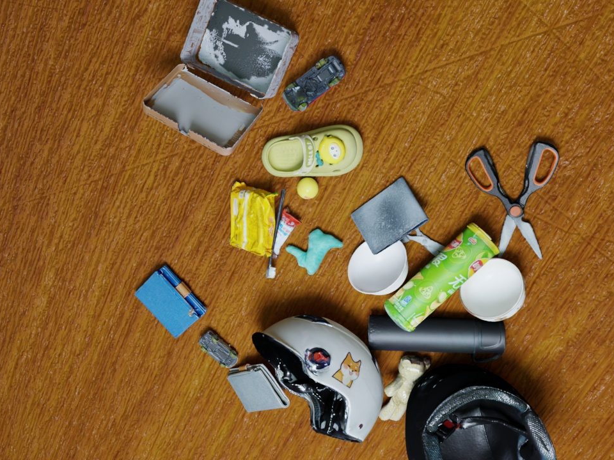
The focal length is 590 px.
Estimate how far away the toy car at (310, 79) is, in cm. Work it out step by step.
Edges: (287, 105), (341, 62)
Physical size parallel to the image plane ~ 12.3 cm
Apparent size = sqrt((341 - 287)**2 + (105 - 62)**2) = 69 px
Depth = focal length * physical size / apparent size = 590 * 12.3 / 69 = 105.2 cm
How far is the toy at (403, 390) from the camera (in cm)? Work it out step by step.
Edges: (418, 355), (383, 420)
Physical size parallel to the image plane ~ 14.4 cm
Apparent size = sqrt((418 - 383)**2 + (420 - 355)**2) = 74 px
Depth = focal length * physical size / apparent size = 590 * 14.4 / 74 = 114.8 cm
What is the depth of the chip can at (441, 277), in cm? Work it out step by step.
Edges: (393, 321), (487, 235)
Physical size parallel to the image plane ~ 22.7 cm
Apparent size = sqrt((487 - 393)**2 + (321 - 235)**2) = 127 px
Depth = focal length * physical size / apparent size = 590 * 22.7 / 127 = 105.5 cm
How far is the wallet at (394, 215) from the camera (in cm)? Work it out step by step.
Edges: (360, 233), (417, 199)
Physical size parallel to the image plane ~ 12.0 cm
Apparent size = sqrt((417 - 360)**2 + (233 - 199)**2) = 66 px
Depth = focal length * physical size / apparent size = 590 * 12.0 / 66 = 107.3 cm
